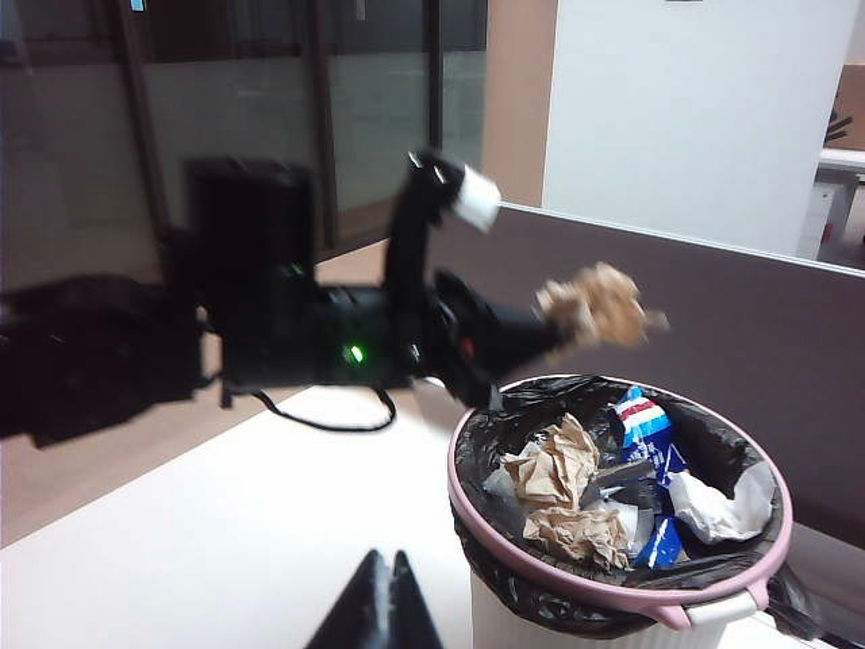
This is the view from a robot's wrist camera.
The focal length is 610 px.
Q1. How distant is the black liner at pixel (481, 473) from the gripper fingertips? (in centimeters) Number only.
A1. 41.7

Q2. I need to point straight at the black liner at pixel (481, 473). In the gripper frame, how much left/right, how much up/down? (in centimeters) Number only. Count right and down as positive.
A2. [3.7, 28.5]

